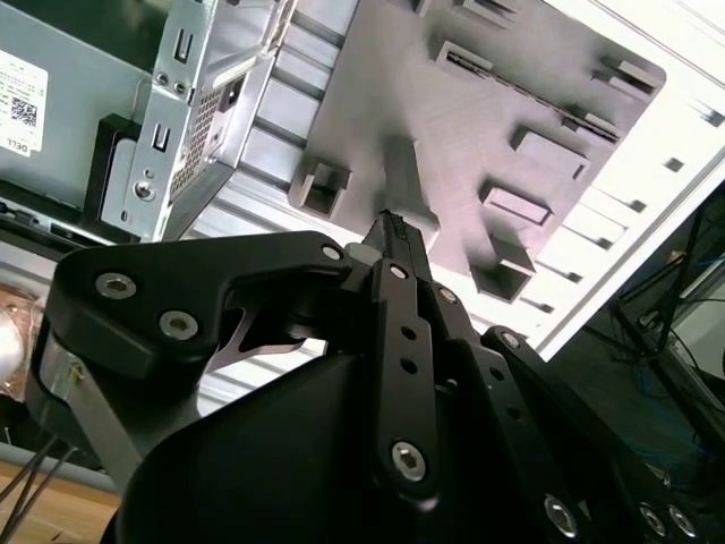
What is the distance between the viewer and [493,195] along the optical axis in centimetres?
35.0

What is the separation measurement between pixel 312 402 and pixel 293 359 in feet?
1.347

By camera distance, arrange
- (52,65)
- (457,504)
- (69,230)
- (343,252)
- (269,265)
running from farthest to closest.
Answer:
(69,230)
(52,65)
(343,252)
(269,265)
(457,504)

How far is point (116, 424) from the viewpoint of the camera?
0.067 metres

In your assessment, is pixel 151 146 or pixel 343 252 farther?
pixel 151 146

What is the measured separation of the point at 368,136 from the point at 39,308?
14.67 inches

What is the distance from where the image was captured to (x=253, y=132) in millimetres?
350

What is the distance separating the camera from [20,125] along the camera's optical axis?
195mm

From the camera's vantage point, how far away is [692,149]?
0.343m

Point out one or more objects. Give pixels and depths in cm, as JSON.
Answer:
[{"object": "tray", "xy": [510, 149], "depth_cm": 34.2}]

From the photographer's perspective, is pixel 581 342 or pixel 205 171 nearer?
pixel 205 171

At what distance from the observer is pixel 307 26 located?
31.0 centimetres

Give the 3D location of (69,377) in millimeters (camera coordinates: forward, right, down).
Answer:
(76, -50, 19)

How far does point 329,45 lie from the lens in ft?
1.037

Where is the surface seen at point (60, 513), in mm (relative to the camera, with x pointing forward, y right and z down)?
(862, -584, 476)

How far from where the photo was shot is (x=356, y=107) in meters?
0.331

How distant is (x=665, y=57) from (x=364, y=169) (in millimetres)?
226

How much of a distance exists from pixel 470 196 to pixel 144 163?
0.252 m
